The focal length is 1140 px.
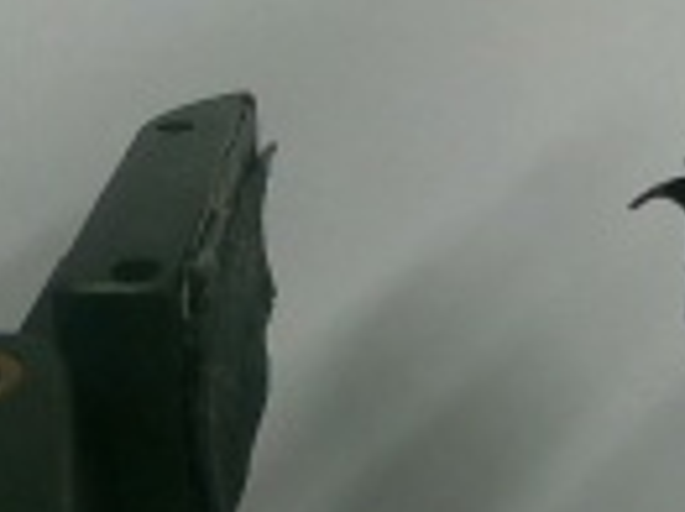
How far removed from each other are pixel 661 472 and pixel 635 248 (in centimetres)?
2.6

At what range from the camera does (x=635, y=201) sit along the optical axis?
128 mm

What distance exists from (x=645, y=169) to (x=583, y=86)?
13mm

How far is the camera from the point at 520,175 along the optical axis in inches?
5.25

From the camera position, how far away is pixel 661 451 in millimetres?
122

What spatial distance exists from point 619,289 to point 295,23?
0.050 m

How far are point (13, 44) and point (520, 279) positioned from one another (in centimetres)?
6.6

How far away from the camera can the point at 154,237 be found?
8.1cm

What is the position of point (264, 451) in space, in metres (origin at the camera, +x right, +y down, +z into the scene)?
(-0.008, 0.020, 0.120)

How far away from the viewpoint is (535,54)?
14.0cm

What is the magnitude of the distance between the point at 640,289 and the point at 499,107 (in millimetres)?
28

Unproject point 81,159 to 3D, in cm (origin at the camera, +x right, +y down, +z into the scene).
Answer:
(-3.0, -1.1, 13.1)

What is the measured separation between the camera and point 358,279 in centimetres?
12.8

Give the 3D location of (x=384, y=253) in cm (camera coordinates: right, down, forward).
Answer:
(0.5, 0.0, 12.9)

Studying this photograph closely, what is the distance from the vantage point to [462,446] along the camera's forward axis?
0.399 feet

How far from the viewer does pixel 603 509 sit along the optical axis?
12.0 centimetres

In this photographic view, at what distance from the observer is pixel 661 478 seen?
121mm
